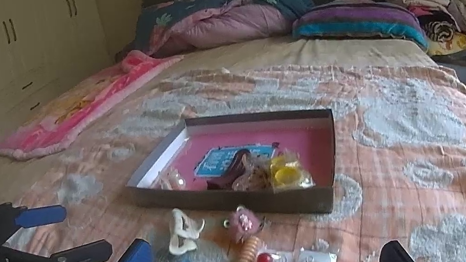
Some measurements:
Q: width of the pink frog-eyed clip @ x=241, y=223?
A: 4.0cm
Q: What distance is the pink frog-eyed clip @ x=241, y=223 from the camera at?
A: 31.5cm
